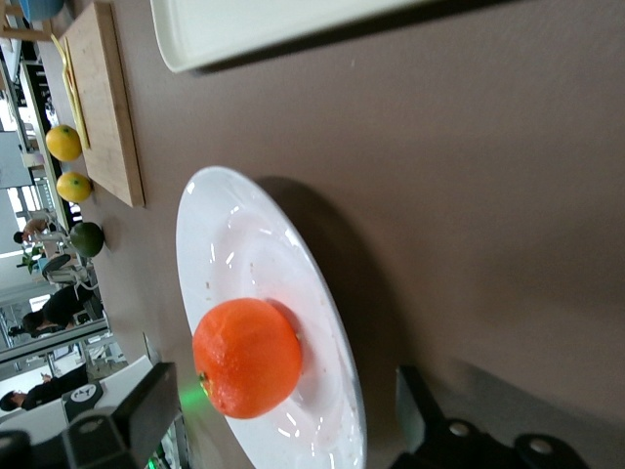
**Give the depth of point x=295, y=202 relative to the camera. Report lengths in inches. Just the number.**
8.9

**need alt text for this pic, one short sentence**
An orange fruit sits on a white plate on a brown table, with more fruit and a wooden board behind it.

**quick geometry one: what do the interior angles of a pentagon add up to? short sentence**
The interior angles of a pentagon add up to 540 degrees.

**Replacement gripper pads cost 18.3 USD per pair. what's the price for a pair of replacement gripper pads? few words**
18.3 USD per pair

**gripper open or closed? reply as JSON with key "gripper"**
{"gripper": "open"}

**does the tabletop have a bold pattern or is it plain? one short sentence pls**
The tabletop is a plain brownish color with no bold pattern.

